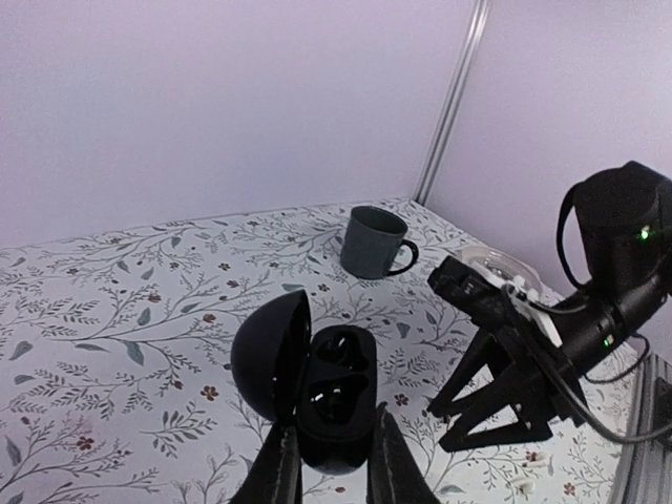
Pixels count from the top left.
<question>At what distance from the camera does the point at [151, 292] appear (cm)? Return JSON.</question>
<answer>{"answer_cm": 39.8}</answer>
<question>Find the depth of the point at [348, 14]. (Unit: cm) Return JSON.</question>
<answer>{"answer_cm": 54.0}</answer>
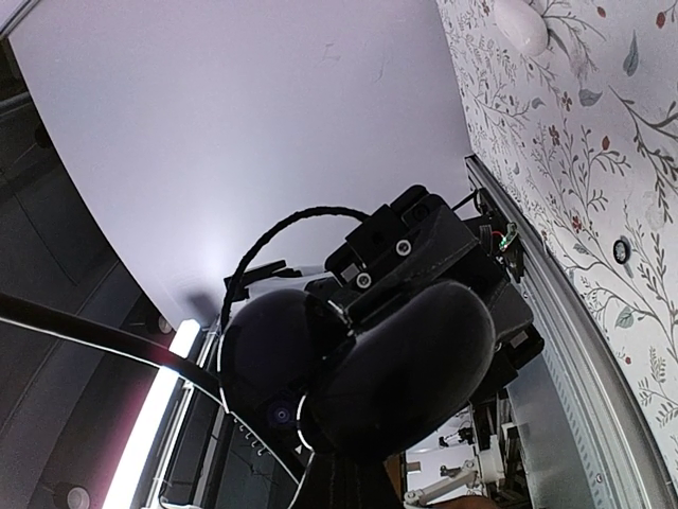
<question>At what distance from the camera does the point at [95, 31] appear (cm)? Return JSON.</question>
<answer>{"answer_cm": 55.7}</answer>
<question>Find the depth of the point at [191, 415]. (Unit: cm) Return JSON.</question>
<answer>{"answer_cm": 73.0}</answer>
